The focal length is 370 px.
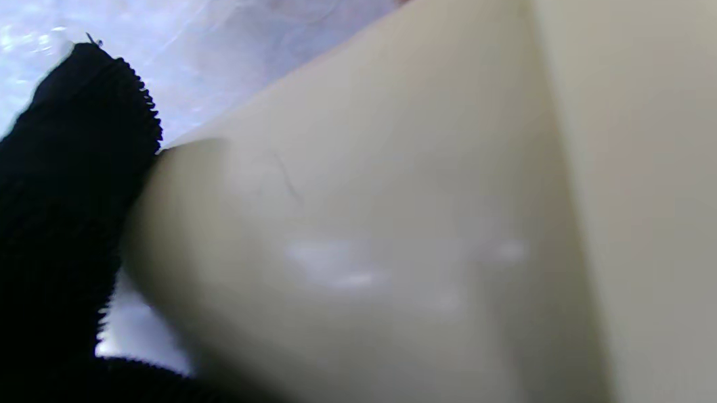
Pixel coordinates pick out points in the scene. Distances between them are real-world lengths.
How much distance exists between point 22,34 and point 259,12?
12.0cm

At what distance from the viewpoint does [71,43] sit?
190 mm

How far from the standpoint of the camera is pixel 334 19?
17.7cm

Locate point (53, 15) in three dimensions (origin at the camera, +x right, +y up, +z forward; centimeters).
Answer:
(-14.0, 8.5, 17.2)

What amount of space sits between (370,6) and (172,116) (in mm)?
168

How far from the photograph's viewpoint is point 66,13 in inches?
6.73

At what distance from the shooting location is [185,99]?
246mm

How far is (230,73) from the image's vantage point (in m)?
0.22

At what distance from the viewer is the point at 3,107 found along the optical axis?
0.25 meters

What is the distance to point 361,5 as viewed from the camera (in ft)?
0.56

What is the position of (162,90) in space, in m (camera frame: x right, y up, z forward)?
(-0.121, 0.069, 0.232)

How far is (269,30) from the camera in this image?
0.18 metres

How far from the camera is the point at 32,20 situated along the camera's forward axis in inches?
6.85

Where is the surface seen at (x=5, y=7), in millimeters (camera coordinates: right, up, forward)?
(-157, 86, 165)
